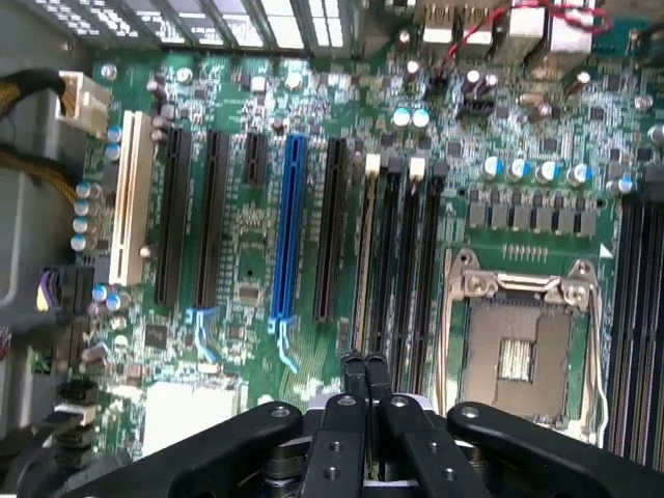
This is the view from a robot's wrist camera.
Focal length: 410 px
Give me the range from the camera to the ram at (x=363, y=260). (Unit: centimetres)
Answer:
about 20.2 centimetres
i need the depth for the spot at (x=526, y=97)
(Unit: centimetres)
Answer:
about 19.7 centimetres
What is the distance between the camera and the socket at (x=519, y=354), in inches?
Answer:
about 7.7 inches
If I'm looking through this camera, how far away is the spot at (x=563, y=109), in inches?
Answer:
about 7.8 inches
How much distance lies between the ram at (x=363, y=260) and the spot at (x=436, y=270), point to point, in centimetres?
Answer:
about 3.6 centimetres
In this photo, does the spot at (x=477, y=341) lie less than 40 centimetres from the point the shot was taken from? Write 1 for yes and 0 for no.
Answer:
1
